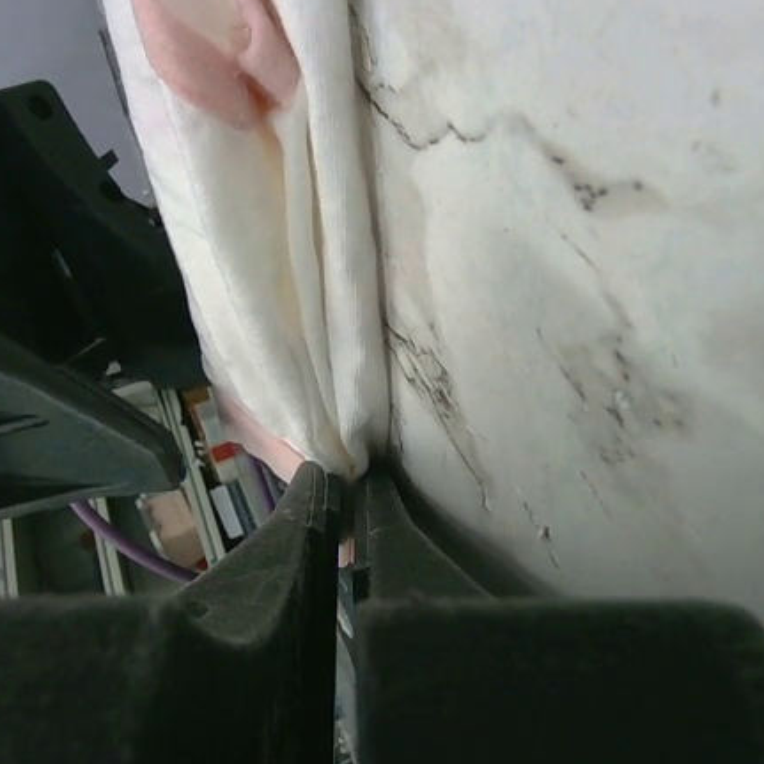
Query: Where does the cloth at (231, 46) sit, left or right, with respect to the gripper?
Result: Left, judging by the image.
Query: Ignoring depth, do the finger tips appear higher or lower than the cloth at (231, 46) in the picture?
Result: In the picture, the finger tips appear lower than the cloth at (231, 46).
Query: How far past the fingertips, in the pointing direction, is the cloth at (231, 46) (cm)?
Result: Something like 1.7 cm.
